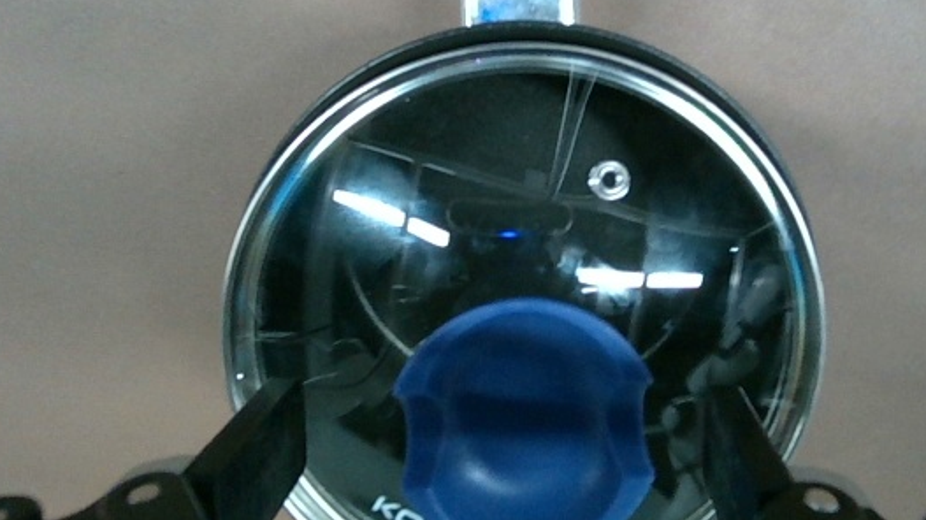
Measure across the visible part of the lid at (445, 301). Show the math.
Real size ≈ 16.3 cm
Endpoints: (227, 301), (819, 301)
Apparent size = 819 − 227 = 592 px
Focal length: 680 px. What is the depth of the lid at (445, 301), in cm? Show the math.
Distance = focal length × real size ÷ apparent size = 680 × 16.3 ÷ 592 = 18.7 cm
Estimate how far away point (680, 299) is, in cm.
18.7
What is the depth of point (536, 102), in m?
0.178
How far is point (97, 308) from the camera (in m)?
0.275
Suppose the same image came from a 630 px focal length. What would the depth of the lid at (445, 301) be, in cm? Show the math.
Distance = focal length × real size ÷ apparent size = 630 × 16.3 ÷ 592 = 17.3 cm
